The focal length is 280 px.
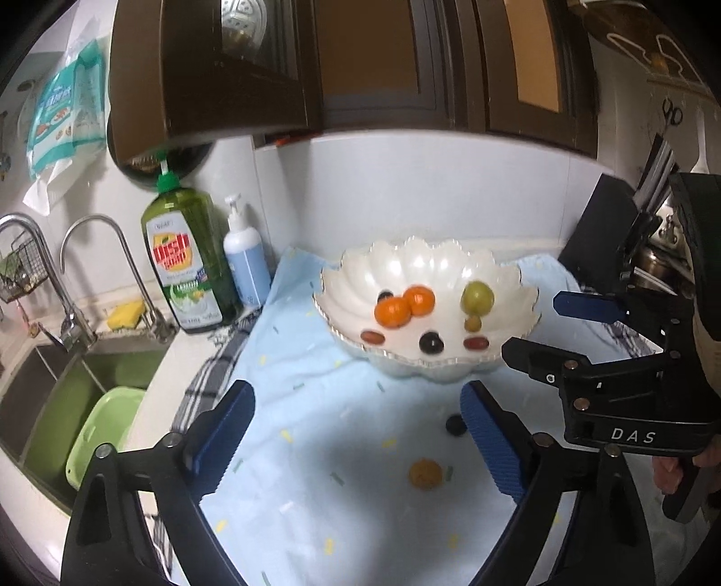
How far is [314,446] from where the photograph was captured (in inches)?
9.25

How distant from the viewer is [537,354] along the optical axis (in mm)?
119

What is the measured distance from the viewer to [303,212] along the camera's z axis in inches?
16.76

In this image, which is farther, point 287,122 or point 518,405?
point 287,122

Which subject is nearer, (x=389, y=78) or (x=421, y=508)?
(x=421, y=508)

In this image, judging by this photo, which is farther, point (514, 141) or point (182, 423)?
point (514, 141)

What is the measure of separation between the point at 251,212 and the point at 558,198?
0.597m

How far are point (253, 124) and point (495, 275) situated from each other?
370 mm

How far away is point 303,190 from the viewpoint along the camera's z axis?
405mm

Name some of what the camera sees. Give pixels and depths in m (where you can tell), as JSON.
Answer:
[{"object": "blue pump bottle", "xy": [247, 261], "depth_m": 0.383}, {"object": "small orange fruit", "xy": [425, 473], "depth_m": 0.190}, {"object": "dark grape", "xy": [454, 424], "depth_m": 0.234}, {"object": "green tub", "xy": [106, 433]}, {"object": "white scalloped bowl", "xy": [523, 292], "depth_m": 0.322}, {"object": "light blue cloth", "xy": [316, 406], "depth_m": 0.273}]

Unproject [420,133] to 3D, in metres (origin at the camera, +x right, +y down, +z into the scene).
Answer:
(0.100, -0.275, 0.371)

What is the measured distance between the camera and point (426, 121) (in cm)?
46.3

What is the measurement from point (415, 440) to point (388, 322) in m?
0.154

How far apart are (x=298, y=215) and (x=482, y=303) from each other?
31.1 cm

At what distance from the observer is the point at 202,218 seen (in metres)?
0.322

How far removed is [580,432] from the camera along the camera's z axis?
0.073 metres

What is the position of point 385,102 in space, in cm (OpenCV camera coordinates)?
(5.8, -41.2, 44.8)

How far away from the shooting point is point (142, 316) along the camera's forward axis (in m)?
0.450
